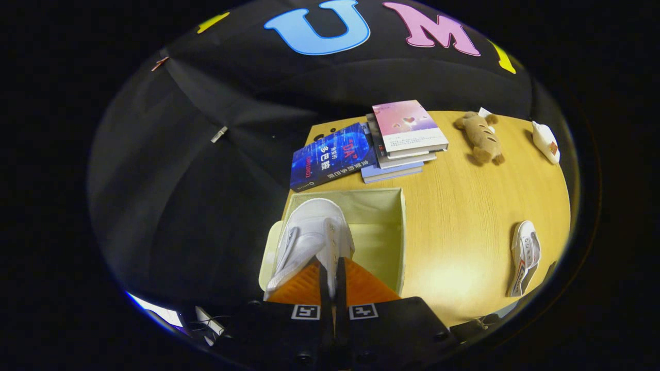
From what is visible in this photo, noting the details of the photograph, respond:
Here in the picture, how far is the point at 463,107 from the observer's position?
0.479 meters

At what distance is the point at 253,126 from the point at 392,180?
721 mm

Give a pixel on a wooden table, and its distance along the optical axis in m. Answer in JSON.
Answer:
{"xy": [463, 232], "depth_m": 0.300}

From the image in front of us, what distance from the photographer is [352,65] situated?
43.5 cm

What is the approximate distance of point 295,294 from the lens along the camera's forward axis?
83mm

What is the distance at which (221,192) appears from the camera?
647 mm

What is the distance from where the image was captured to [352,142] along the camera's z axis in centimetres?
46.9

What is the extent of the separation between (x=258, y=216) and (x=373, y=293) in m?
0.847

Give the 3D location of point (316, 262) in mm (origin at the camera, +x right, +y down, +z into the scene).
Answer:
(-16, 68, 131)

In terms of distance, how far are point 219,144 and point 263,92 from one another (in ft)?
1.141

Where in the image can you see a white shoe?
[314, 237]

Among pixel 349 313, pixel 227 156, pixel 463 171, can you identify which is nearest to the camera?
pixel 349 313

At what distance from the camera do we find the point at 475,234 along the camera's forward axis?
0.927ft

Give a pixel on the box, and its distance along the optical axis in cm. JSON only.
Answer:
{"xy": [384, 206], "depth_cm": 30.6}

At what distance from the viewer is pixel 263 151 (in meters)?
0.839

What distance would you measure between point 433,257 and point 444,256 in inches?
1.05

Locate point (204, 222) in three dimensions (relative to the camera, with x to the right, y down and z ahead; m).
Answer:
(-0.551, 0.147, 0.549)

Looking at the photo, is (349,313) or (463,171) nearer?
(349,313)

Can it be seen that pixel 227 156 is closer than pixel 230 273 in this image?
No

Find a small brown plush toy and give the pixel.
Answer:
[482, 136]

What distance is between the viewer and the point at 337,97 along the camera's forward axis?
1.955 feet

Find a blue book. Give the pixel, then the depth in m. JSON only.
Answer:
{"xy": [330, 154], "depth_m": 0.493}
